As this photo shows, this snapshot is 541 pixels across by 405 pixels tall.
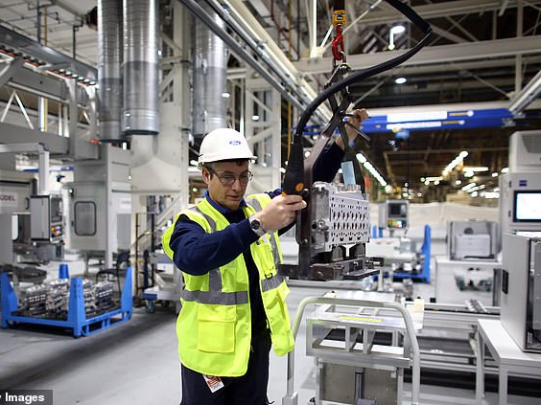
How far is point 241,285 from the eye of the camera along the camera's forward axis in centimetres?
164

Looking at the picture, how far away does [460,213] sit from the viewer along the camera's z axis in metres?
13.1

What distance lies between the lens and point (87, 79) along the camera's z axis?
6.76 meters

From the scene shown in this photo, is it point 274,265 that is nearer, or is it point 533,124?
point 274,265

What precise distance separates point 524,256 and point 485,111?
598 centimetres

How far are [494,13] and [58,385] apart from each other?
802cm

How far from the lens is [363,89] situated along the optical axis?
42.9ft

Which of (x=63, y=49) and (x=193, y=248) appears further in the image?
(x=63, y=49)

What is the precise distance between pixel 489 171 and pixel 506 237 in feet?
56.4

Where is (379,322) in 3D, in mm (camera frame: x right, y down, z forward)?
(693, 765, 2582)

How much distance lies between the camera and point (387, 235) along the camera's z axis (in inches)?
543

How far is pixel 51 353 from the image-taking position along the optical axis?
4378 millimetres

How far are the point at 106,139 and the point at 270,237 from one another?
15.4 ft

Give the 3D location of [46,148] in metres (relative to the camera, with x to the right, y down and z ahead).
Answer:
(-3.25, -0.78, 5.74)

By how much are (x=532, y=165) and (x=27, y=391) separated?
23.3 ft

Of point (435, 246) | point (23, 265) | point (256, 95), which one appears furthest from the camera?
point (435, 246)

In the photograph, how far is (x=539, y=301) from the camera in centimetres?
255

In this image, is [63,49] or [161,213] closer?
[161,213]

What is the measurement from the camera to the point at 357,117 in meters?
1.81

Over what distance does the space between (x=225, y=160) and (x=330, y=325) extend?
155 centimetres

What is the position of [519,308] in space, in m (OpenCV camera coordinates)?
(1.65, 0.71, 2.71)

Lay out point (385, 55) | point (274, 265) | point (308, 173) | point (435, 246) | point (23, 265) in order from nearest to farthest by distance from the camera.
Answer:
point (308, 173)
point (274, 265)
point (385, 55)
point (23, 265)
point (435, 246)

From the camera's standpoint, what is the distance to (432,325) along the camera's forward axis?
377cm
